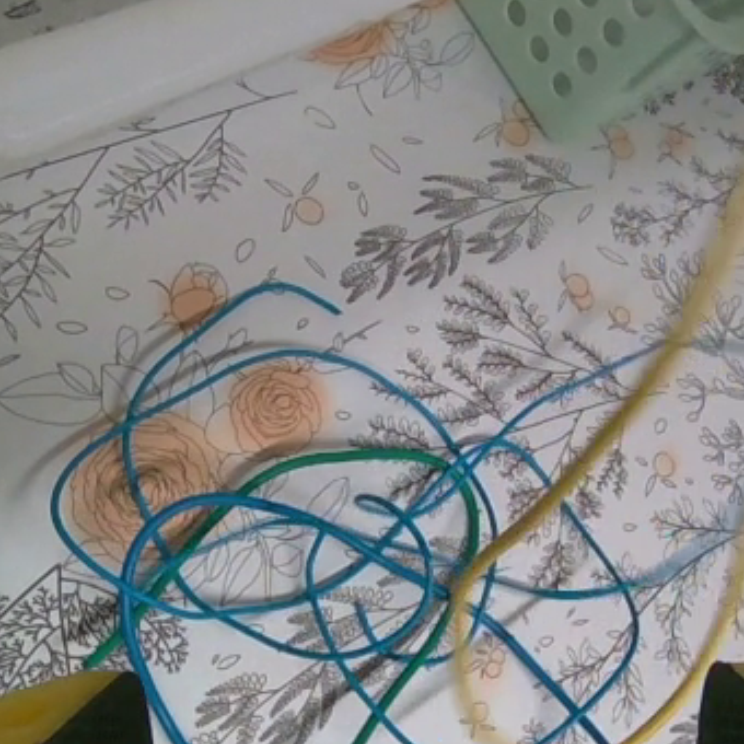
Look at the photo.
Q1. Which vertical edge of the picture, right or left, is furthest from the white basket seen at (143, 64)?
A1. Right

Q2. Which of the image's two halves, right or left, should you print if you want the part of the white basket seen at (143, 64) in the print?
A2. Left

